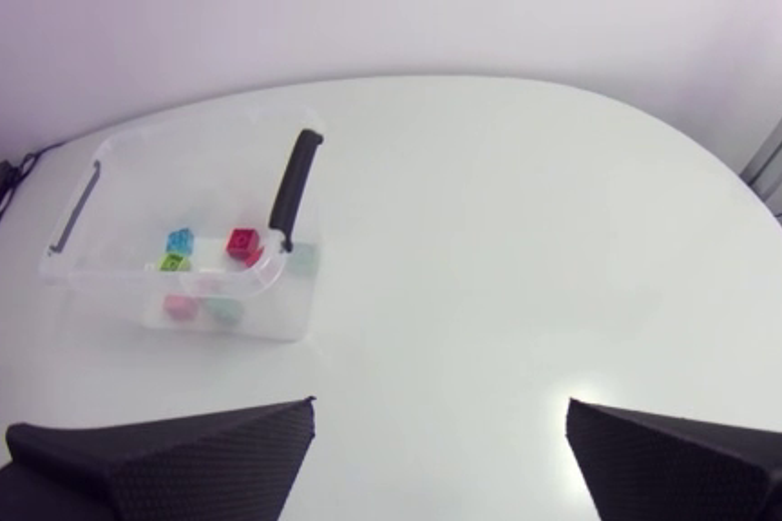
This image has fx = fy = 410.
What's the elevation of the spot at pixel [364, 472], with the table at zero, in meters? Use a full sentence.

Relative to the table, the height of the spot at pixel [364, 472] is 0.000 meters.

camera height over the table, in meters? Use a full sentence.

The lens's height over the table is 0.402 meters.

